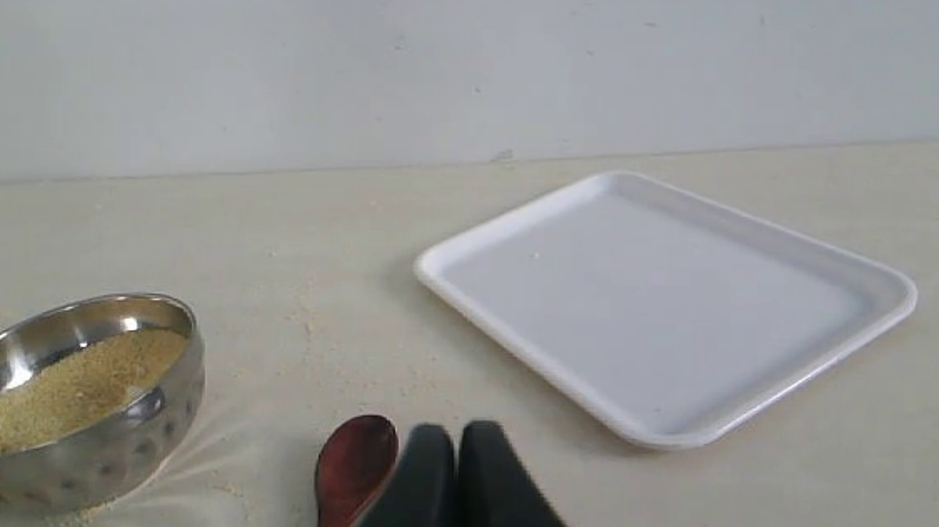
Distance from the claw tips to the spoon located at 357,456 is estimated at 295 mm.
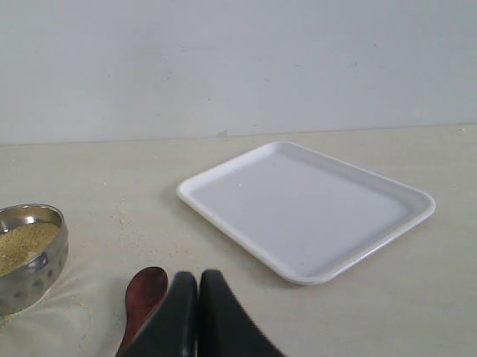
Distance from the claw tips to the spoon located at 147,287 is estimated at 295 mm.
